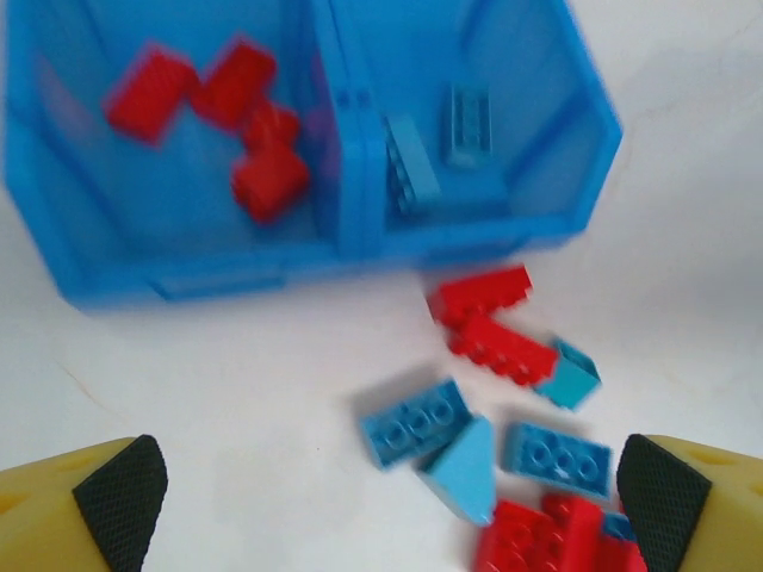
**Question:** Slicing the image top to bottom at a point between the small blue brick at (563, 461) and the red square plastic brick at (141, 107), would the red square plastic brick at (141, 107) be in the right or left half?
[A] right
[B] left
**Answer:** B

**Question:** After a 180-degree roll of the camera about its lens axis, is the red square plastic brick at (141, 107) pictured to the left or right of the small blue brick at (563, 461)?
[A] left
[B] right
**Answer:** B

